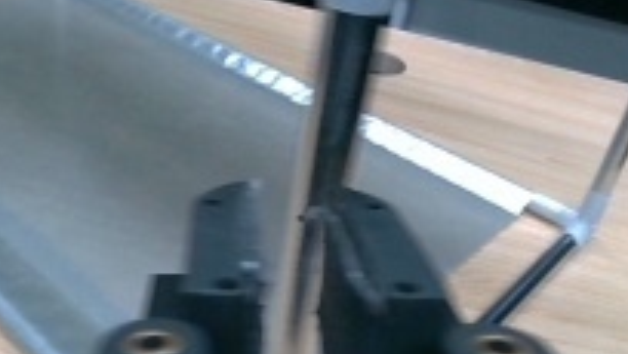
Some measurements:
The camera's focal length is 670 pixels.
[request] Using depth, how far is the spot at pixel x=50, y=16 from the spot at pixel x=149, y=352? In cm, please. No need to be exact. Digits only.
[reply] 50
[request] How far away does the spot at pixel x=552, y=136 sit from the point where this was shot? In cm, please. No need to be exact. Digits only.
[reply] 47
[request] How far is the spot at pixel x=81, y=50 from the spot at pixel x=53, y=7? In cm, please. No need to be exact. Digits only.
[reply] 9
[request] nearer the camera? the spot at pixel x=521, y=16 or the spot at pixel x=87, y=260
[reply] spot at pixel x=87, y=260
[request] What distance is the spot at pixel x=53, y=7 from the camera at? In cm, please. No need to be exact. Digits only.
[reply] 52
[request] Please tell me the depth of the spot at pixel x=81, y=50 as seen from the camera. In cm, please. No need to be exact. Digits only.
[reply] 46
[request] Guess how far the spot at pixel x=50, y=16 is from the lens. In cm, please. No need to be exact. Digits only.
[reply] 51
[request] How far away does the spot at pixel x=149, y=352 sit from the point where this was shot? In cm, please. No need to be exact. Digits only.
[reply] 7
